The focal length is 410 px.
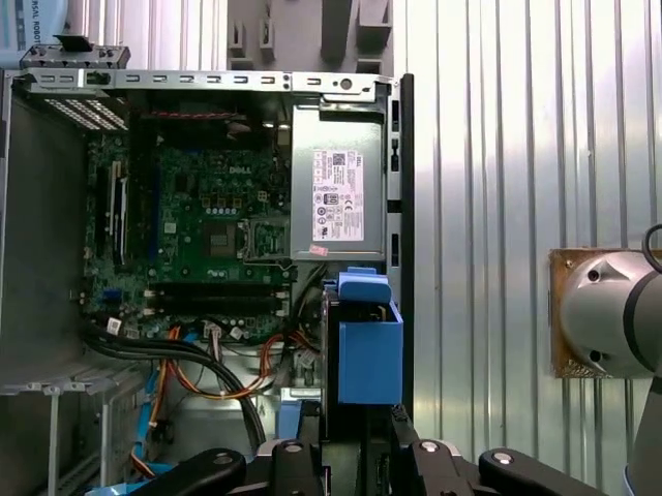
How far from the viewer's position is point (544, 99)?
51.2cm

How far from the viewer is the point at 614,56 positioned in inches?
20.37

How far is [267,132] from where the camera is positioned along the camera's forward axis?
16.19 inches

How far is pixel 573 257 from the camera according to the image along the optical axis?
497 mm

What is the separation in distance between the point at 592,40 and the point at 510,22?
0.354ft

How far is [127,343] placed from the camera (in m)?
0.401

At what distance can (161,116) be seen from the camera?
34.4 cm

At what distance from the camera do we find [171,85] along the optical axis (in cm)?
33.0

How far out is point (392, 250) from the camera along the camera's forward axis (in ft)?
1.101

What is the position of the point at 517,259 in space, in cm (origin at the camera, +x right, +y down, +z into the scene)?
(23.1, 0.9, 50.4)

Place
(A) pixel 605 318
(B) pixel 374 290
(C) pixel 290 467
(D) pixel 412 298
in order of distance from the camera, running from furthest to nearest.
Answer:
(A) pixel 605 318 > (D) pixel 412 298 > (B) pixel 374 290 > (C) pixel 290 467

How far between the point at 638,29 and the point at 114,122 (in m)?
0.653

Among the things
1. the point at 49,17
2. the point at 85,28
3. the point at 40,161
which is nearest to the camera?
the point at 40,161

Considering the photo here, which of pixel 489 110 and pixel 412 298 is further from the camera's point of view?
pixel 489 110

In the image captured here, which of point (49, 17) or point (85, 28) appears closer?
point (49, 17)

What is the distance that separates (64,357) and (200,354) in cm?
16.1

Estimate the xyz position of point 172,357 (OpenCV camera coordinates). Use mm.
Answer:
(-160, 105, 410)

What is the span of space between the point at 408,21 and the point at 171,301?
45.2 cm

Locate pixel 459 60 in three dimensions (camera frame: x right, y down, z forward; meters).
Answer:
(0.163, -0.243, 0.513)

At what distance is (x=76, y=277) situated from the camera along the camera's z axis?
0.462 meters

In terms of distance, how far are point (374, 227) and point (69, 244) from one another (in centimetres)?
34.3

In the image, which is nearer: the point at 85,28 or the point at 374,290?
the point at 374,290

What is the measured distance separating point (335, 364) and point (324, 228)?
21.9 cm
